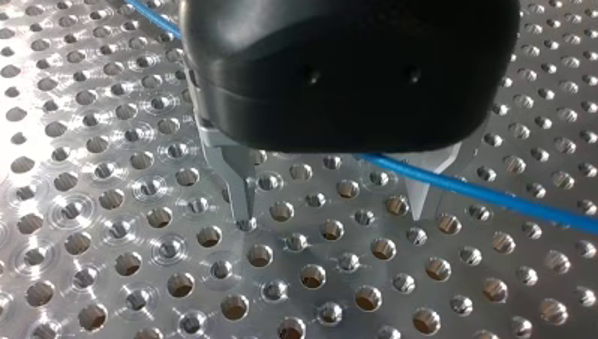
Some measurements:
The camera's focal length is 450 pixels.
**Camera distance of the spot at pixel (159,246)? I need it in centimetres. Roughly is fine.**
It's 16 centimeters away.

**depth from camera for the spot at pixel (312,249)
I need it in centimetres. Roughly is fine.**
Depth: 16 centimeters.

**What's the distance from my viewpoint to the spot at pixel (102,225)? I need it in centimetres. Roughly is fine.**
The camera is 16 centimeters from the spot at pixel (102,225).

**Between the spot at pixel (312,249) and the spot at pixel (98,113), what's the distance? I need it in centimetres. Roughly is fine.**
Looks like 11 centimeters.

**The spot at pixel (162,86) closer than the spot at pixel (495,318)? Return a boolean.**
false

